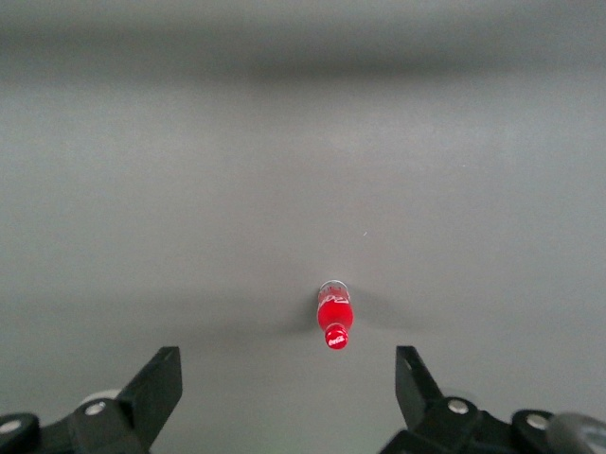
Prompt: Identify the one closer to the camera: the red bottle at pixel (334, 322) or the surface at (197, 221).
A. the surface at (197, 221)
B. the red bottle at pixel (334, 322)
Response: B

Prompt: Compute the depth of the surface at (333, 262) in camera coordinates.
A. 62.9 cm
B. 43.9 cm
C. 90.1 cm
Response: A

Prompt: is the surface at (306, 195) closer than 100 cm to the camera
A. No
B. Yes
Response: B

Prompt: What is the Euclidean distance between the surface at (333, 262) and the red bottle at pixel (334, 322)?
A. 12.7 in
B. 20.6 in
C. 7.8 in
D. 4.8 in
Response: D

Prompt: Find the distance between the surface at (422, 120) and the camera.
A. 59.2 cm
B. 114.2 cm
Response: A

